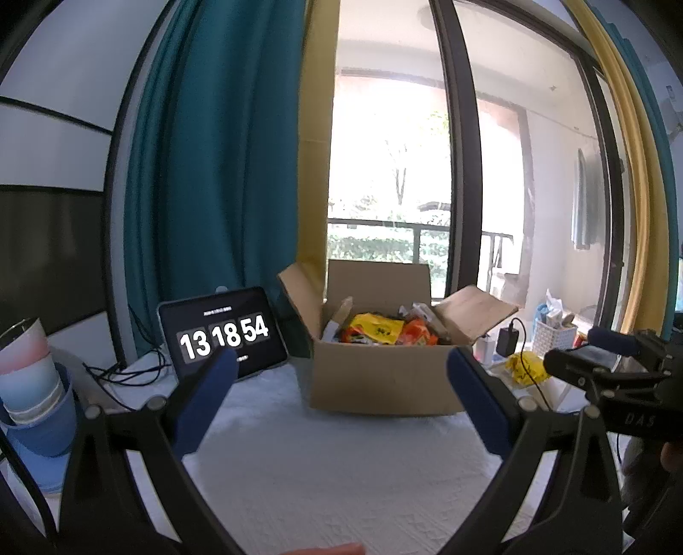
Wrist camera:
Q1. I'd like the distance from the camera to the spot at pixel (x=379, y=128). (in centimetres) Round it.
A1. About 65 centimetres

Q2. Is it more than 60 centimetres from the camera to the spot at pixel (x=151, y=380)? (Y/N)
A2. N

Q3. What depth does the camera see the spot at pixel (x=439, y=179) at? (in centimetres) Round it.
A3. About 68 centimetres

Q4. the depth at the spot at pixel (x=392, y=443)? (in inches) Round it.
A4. About 13 inches

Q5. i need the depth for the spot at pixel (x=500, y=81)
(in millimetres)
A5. About 597 millimetres

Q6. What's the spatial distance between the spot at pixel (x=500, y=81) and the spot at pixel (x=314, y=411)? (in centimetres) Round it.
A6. About 112 centimetres

